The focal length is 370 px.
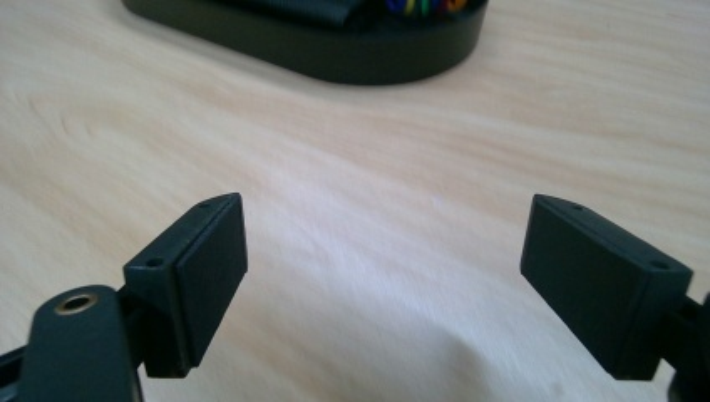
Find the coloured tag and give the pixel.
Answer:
(419,5)

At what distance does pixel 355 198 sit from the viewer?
0.160 metres

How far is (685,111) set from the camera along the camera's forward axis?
7.78 inches

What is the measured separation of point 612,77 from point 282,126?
7.78 inches

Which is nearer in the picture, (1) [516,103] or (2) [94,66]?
(1) [516,103]

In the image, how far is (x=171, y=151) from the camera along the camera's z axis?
17.8 cm

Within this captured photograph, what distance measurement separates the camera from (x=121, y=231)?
149 mm

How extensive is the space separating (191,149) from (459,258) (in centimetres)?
13.5

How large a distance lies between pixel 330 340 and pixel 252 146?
10.3cm

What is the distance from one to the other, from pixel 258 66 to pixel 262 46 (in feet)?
0.040

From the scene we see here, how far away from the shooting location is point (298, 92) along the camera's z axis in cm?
20.7

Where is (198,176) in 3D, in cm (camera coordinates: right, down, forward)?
(-7.2, -1.1, 16.8)

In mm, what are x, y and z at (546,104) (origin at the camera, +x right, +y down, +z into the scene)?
(107, -53, 201)

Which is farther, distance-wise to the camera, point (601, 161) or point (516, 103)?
point (516, 103)

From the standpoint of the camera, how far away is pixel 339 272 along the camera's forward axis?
5.44 inches

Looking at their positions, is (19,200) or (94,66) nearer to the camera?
(19,200)

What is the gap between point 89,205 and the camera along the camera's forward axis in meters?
0.158

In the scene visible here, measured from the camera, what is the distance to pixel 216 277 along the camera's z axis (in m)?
0.080
